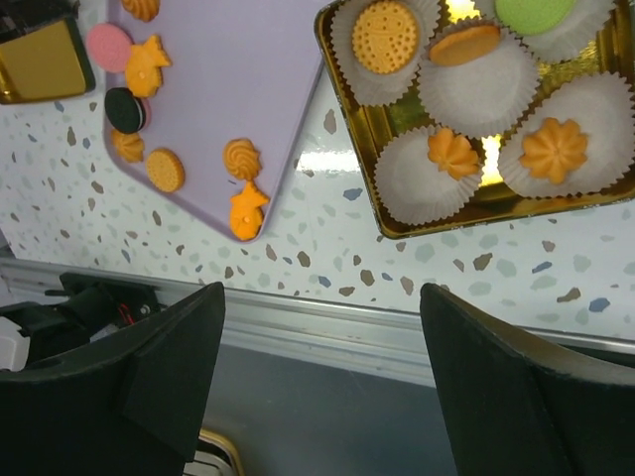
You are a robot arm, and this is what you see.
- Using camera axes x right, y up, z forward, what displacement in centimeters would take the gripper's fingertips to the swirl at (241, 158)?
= -7.8, 10.0, 22.2
